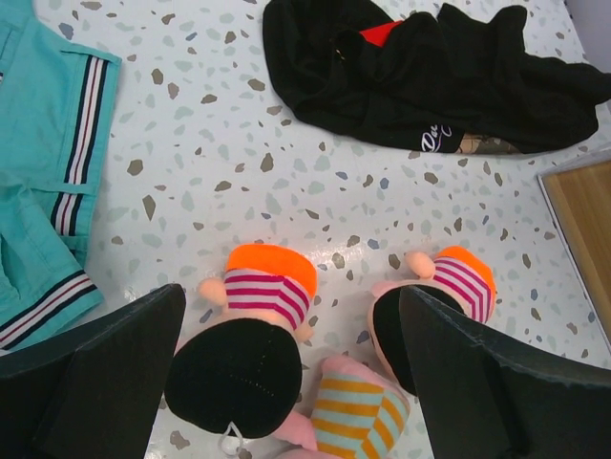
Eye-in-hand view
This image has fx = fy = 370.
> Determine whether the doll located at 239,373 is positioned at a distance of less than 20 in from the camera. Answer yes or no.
yes
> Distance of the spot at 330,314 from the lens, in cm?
Roughly 41 cm.
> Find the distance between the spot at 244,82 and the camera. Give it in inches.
Depth: 18 in.
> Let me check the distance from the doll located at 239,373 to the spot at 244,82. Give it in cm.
About 33 cm, straight-line.
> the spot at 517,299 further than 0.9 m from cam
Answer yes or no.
no
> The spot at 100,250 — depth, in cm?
The camera is 36 cm from the spot at 100,250.
